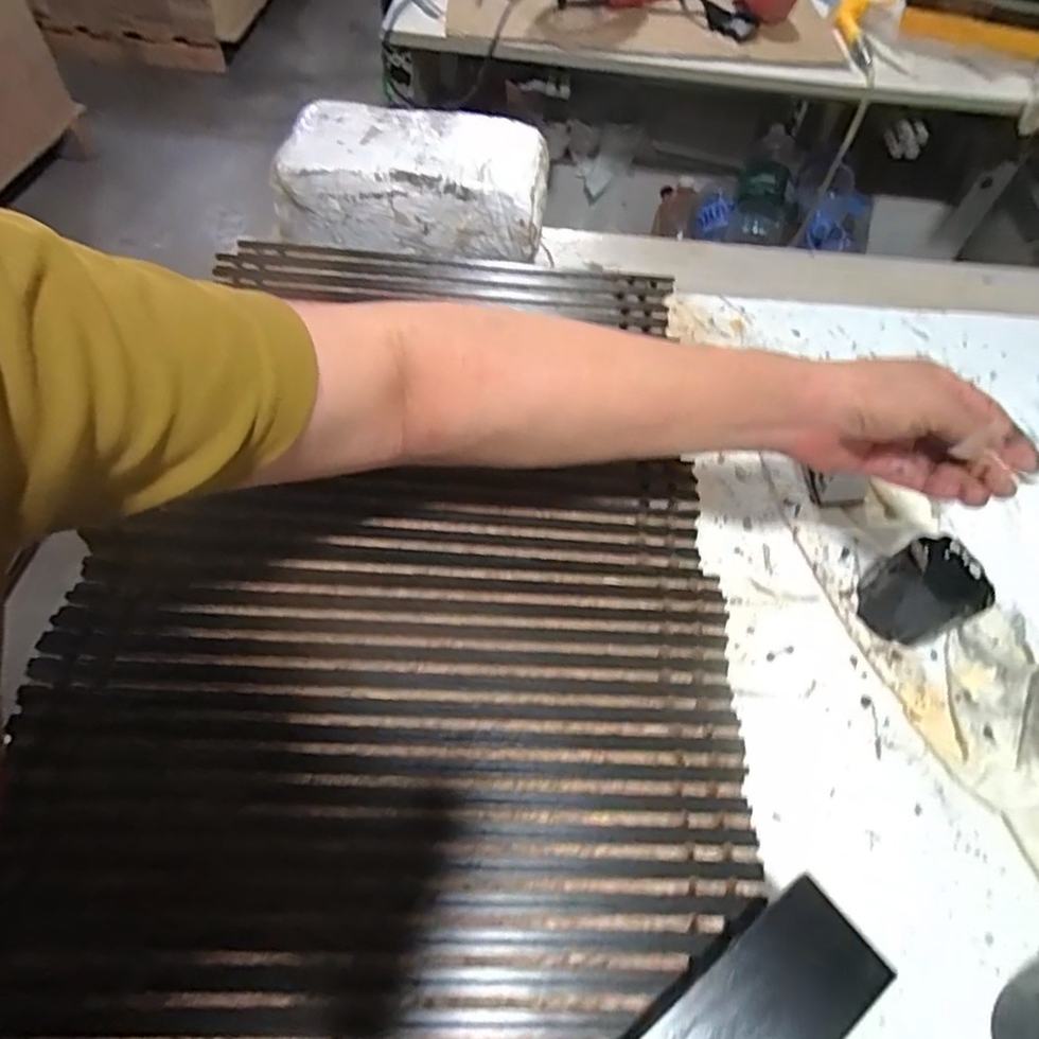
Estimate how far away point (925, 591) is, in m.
0.401
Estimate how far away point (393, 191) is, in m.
0.555
